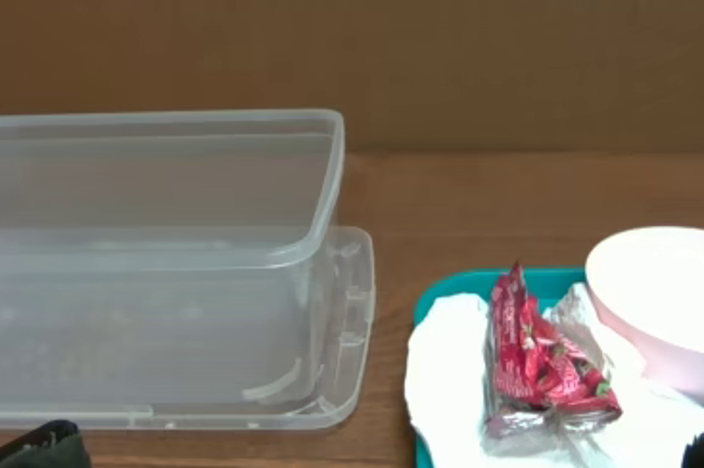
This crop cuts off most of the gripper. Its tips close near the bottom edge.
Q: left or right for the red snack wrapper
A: right
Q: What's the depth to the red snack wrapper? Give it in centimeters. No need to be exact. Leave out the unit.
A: 30
